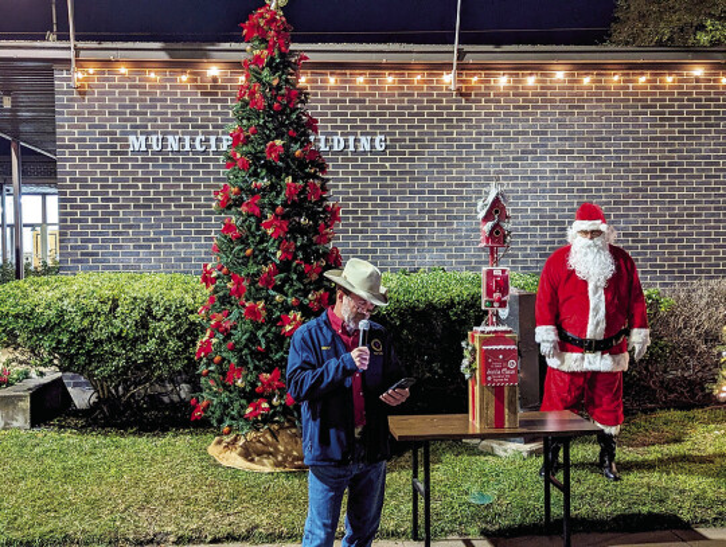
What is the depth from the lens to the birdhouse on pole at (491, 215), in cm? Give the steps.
Opposite edges: (495, 182), (494, 247)
Actual size parallel to the image plane ≈ 39.8 cm
Apparent size = √((495 - 494)² + (247 - 182)²) = 65 px
Focal length ≈ 730 px
Distance from the camera = focal length · actual size / apparent size = 730 · 39.8 / 65 = 447.0 cm
